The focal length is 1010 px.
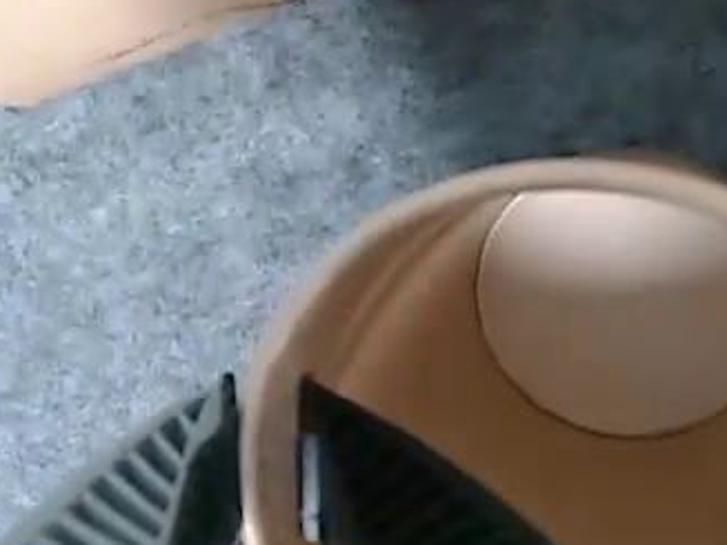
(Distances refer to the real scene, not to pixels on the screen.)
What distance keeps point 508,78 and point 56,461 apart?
0.100m

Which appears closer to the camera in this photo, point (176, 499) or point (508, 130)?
point (176, 499)

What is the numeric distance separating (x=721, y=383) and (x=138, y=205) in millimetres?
104

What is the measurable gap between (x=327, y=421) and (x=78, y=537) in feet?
0.110

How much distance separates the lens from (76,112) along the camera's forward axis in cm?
14.7

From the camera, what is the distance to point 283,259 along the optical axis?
0.162 m

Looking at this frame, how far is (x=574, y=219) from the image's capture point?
16.5 cm

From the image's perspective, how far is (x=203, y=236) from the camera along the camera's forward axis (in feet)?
0.520

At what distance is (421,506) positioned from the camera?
104 mm

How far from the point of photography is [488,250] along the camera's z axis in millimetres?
168

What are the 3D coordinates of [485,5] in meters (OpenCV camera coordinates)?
(0.018, -0.039, 0.146)

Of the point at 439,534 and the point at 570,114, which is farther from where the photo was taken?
the point at 570,114

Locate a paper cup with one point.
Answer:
(694, 457)

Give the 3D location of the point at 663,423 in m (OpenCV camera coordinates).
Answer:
(0.053, 0.027, 0.181)

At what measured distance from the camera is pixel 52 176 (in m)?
0.150

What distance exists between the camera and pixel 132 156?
0.496ft

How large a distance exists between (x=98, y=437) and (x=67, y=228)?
0.129ft
